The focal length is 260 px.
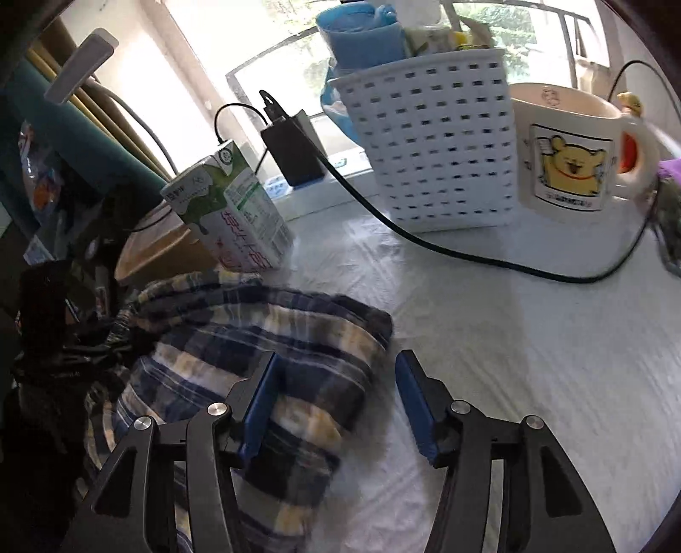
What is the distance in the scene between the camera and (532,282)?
0.117 m

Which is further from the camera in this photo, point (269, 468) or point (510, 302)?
point (510, 302)

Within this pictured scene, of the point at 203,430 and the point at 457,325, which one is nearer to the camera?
the point at 203,430

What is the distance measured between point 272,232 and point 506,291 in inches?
6.79

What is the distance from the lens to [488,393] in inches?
3.83

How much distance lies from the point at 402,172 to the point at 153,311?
20.3 cm

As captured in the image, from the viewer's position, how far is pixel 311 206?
0.793ft

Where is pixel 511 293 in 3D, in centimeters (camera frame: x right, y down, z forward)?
(9.4, 0.1, 12.0)

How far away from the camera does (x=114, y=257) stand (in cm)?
29.1

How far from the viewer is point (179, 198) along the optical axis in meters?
0.168

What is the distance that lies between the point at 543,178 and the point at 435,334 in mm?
125

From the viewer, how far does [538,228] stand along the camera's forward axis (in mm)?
132

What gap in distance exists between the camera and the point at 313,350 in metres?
0.119

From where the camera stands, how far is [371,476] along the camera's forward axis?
0.312ft

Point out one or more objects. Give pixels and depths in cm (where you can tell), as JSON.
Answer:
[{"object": "black cable", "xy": [470, 256]}, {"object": "white perforated basket", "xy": [434, 140], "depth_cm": 11.9}, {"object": "pants", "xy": [255, 340], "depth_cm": 13.2}, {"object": "bear mug", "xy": [570, 157]}]

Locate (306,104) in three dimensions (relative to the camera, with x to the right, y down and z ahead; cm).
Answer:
(-21.9, -129.6, 146.5)

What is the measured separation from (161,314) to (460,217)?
0.224 metres
